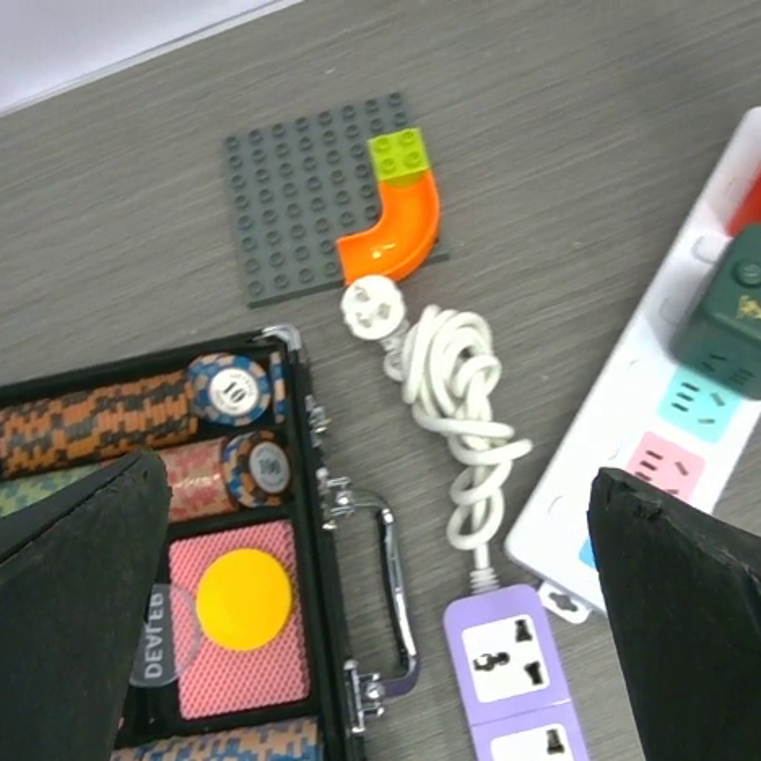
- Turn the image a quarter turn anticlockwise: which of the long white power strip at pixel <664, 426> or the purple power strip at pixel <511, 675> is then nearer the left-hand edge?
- The long white power strip.
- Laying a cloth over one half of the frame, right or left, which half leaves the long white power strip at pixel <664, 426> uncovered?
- Left.
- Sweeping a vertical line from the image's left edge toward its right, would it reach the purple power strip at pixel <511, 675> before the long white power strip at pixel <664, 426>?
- Yes.
